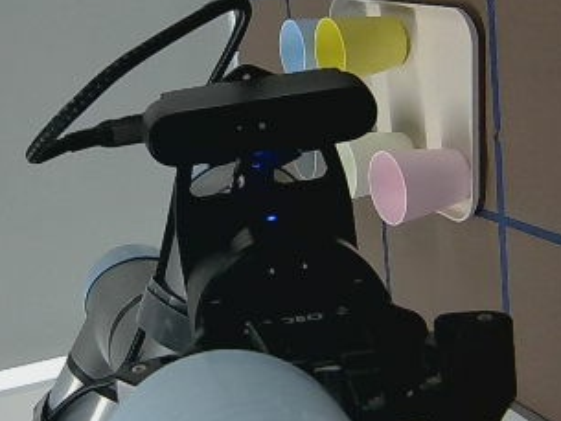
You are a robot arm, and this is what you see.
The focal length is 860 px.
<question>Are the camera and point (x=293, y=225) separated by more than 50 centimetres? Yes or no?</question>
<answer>no</answer>
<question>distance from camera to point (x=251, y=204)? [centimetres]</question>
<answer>Approximately 32.1 centimetres.</answer>
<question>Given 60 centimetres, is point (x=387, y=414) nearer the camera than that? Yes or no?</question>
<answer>yes</answer>
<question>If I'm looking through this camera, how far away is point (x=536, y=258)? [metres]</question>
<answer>About 0.832 metres from the camera.</answer>
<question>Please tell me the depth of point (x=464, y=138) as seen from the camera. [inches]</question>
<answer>About 35.2 inches.</answer>
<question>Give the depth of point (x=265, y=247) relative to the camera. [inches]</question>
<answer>Close to 12.1 inches.</answer>
